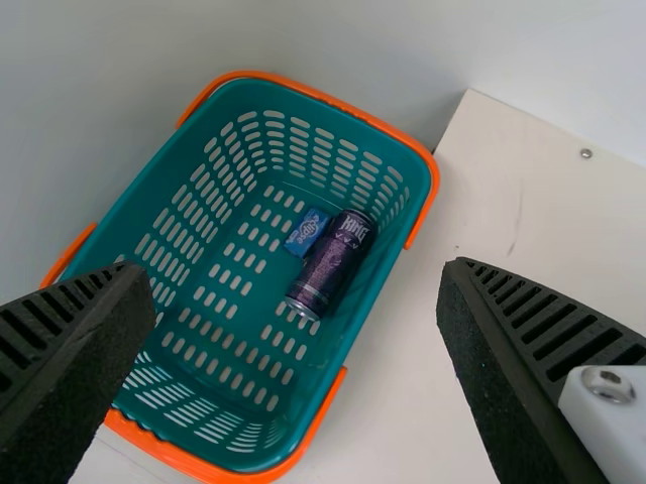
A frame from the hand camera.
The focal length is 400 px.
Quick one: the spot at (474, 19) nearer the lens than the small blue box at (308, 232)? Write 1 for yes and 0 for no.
1
